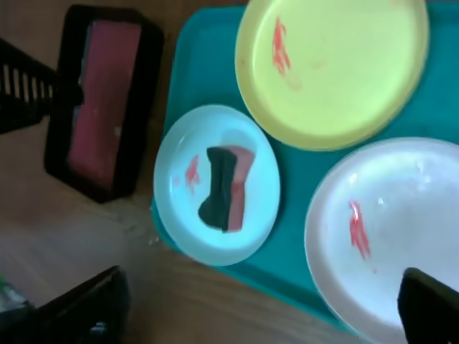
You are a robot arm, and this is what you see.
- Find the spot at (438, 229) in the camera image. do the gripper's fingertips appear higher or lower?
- lower
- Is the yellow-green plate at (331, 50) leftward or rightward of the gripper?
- right
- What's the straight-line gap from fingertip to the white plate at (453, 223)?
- 229 mm
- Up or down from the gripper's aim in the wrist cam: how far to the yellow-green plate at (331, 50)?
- 50 mm up
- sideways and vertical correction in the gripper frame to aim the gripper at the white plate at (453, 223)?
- 158 mm right; 77 mm down
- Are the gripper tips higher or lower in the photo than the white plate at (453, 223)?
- lower
